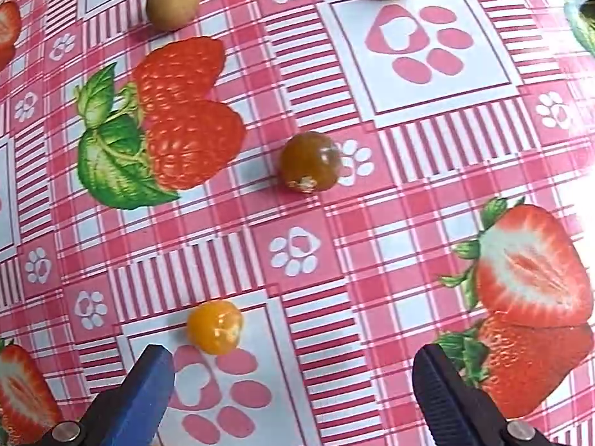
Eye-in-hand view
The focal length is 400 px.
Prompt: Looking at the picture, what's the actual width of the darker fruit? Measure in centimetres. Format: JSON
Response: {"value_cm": 2.3}

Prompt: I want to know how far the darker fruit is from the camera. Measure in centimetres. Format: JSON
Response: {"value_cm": 13.5}

